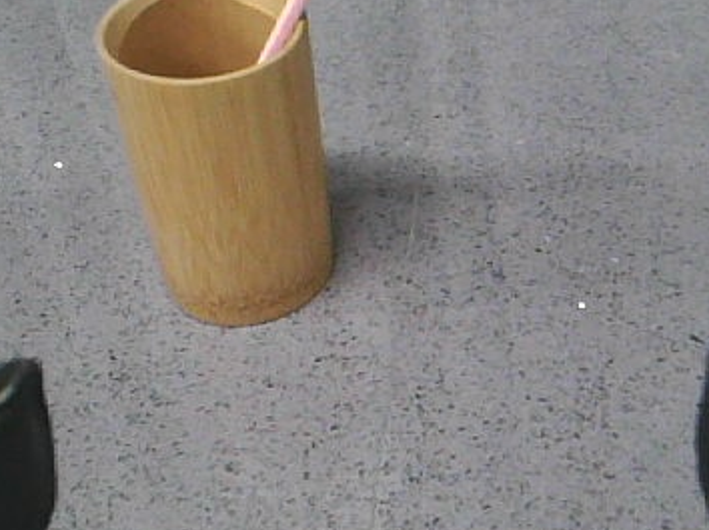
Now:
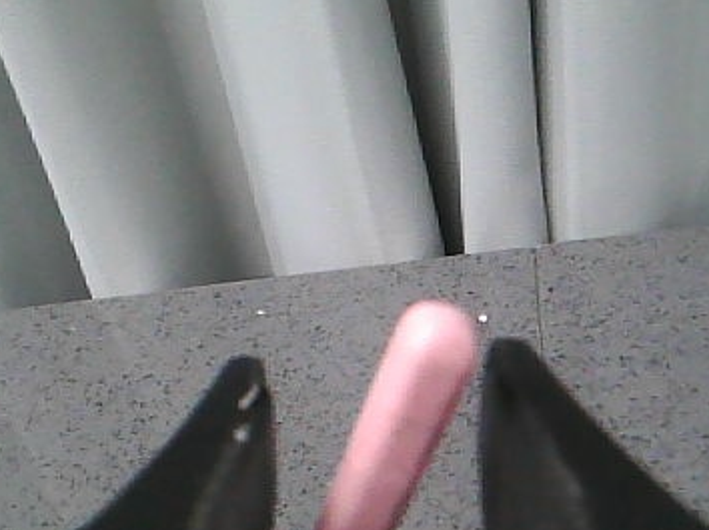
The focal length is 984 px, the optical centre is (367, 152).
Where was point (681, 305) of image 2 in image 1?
out of view
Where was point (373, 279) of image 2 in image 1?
out of view
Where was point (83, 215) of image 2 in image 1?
out of view
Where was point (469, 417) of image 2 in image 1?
[392, 20]
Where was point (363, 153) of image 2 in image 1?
out of view
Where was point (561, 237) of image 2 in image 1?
out of view
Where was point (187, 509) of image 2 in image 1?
on the gripper
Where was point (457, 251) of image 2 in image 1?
out of view
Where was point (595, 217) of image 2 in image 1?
out of view
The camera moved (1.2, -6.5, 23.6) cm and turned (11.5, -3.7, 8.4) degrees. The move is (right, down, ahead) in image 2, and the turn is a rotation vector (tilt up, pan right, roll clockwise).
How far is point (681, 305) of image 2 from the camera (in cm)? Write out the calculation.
Match in image 1: out of view, so can't triangulate
Estimated depth ≈ 41.2 cm
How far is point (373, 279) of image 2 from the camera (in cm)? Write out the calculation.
Match in image 1: out of view, so can't triangulate
Estimated depth ≈ 47.5 cm
